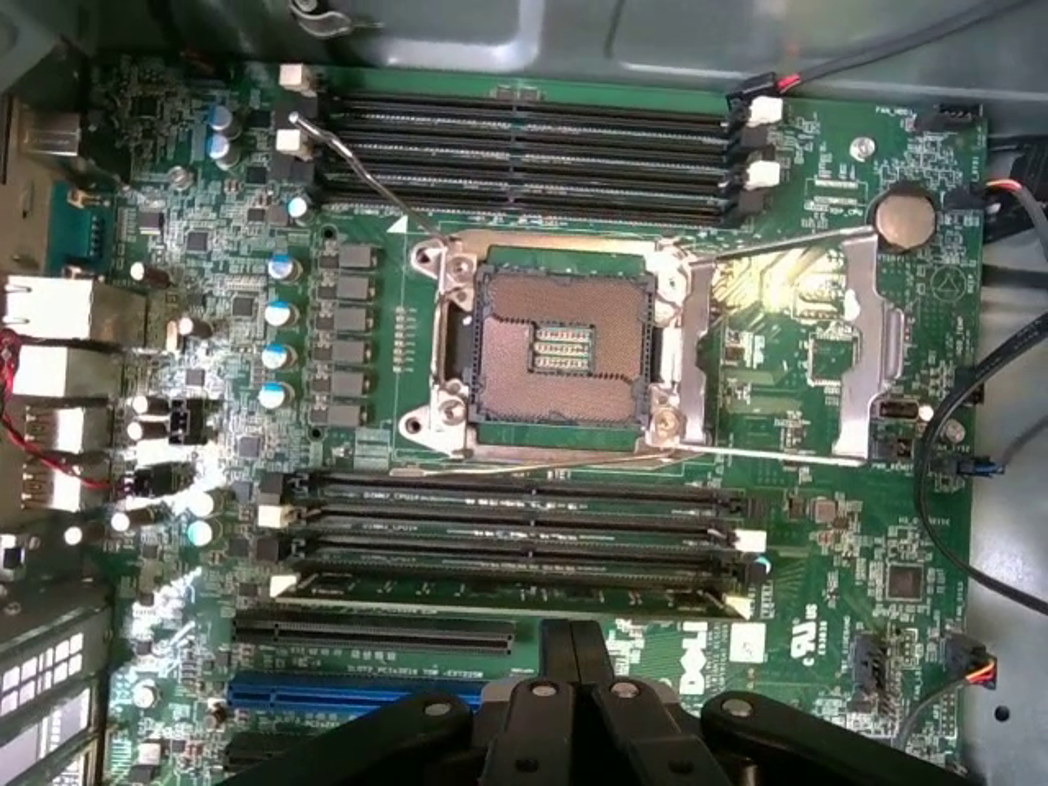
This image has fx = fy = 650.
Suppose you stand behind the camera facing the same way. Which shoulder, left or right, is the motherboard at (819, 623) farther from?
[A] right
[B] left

[B]

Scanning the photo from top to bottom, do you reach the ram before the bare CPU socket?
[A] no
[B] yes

[A]

